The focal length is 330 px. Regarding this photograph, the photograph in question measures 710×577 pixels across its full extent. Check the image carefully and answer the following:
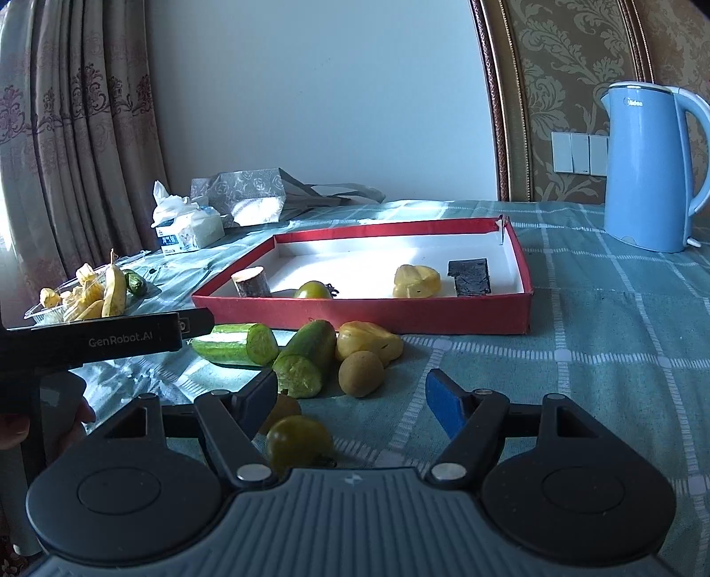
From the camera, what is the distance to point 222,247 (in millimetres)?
622

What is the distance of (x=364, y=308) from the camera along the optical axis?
0.25 meters

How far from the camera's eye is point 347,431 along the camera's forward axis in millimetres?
179

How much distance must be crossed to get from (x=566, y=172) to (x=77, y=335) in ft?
2.62

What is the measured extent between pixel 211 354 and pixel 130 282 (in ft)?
1.04

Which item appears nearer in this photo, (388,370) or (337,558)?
(337,558)

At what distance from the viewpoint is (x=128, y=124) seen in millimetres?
936

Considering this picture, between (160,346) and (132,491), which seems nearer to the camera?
(132,491)

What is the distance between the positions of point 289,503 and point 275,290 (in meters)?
0.33

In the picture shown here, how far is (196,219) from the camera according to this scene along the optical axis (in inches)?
24.50

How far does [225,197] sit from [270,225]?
5.40 inches

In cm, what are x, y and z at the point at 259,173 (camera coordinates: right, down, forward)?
(-19.5, -25.6, 65.0)

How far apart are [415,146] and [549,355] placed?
0.68m

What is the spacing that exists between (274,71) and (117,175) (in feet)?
2.19

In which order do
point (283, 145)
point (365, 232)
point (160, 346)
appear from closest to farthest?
point (160, 346) < point (365, 232) < point (283, 145)

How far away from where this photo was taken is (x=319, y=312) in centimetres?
26.4

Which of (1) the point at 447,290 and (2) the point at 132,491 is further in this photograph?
(1) the point at 447,290

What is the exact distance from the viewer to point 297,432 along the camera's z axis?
12.9cm

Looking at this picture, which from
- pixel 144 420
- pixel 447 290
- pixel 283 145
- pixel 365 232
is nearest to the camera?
pixel 144 420

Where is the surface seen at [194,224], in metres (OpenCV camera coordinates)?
(-0.322, -0.144, 0.615)

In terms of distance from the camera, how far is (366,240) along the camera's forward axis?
1.393 feet

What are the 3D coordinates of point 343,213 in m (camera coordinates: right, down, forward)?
(-0.018, -0.172, 0.682)

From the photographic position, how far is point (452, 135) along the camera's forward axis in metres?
0.69
